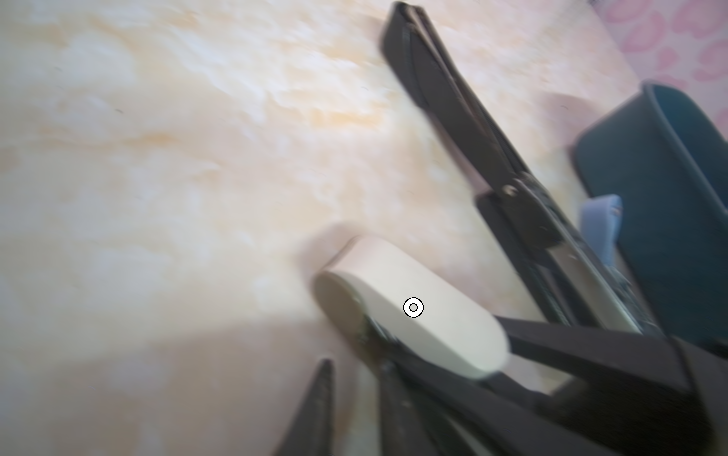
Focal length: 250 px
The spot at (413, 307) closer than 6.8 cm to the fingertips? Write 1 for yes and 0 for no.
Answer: 1
